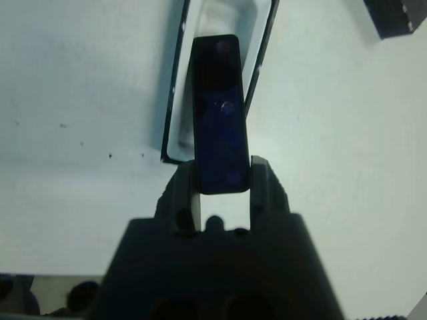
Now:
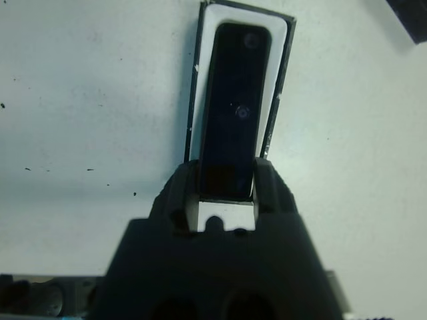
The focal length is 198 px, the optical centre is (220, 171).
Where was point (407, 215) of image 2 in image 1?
[358, 194]
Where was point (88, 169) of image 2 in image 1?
[60, 124]
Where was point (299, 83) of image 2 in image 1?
[277, 61]
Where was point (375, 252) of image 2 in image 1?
[330, 225]
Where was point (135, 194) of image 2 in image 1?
[110, 156]
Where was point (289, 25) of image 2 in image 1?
[273, 0]
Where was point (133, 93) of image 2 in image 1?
[113, 49]
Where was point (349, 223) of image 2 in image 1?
[310, 198]
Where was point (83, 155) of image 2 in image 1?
[56, 110]
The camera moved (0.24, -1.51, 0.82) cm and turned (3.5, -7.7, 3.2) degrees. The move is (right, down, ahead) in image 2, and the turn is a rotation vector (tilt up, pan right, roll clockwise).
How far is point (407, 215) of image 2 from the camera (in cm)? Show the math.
In image 1: (358, 194)
Lens distortion: small
Corrected for the turn = (358, 194) rotated by (-3.5, 7.7, -3.2) degrees = (405, 200)
Shift in y = 200 − 215 = -15 px
Pixels from centre = 200 − 171 = 29 px
Depth = (focal length × move down − pixels from centre × move ahead) / shift = (198 × (-1.51) − 29 × 0.82) / (-15) = (-298.98 − 23.78) / (-15) = -322.76 / (-15) = 21.5 cm
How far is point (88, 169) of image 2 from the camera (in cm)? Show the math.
In image 1: (60, 124)
Lens distortion: small
Corrected for the turn = (60, 124) rotated by (-3.5, 7.7, -3.2) degrees = (100, 148)
Shift in y = 148 − 169 = -21 px
Pixels from centre = 148 − 171 = -23 px
Depth = (focal length × move down − pixels from centre × move ahead) / shift = (198 × (-1.51) − (-23) × 0.82) / (-21) = (-298.98 − (-18.86)) / (-21) = -280.12 / (-21) = 13.3 cm
